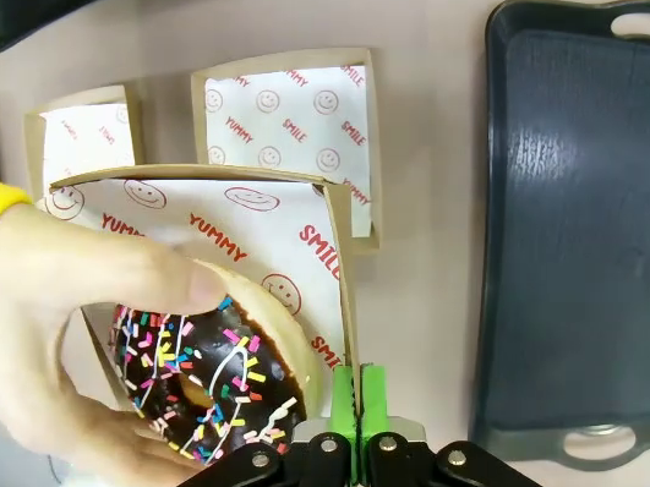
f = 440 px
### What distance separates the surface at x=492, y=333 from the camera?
13.5in

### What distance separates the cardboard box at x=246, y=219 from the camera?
5.5in

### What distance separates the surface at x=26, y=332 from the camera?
5.0in

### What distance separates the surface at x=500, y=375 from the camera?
14.0in

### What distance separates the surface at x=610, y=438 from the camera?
13.8in

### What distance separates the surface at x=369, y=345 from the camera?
14.8in

